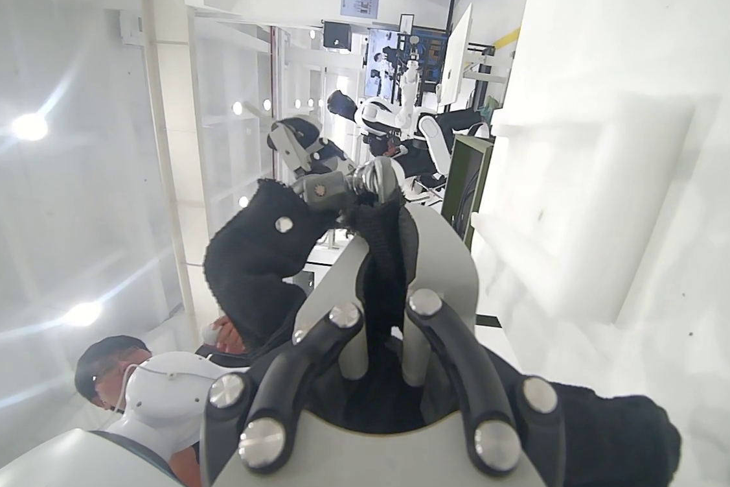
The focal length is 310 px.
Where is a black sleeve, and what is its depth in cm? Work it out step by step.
Position in the image: (249, 258)
Endpoints: (235, 327), (289, 188)
Span in the image = √((289 − 235)² + (327 − 188)²) = 149 px
Real span ≈ 5.5 cm
Depth = focal length × real span / span in the image = 310 × 5.5 / 149 = 11.4 cm
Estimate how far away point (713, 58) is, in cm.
16.3
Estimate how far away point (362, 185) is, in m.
0.12
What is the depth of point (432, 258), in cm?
10.1
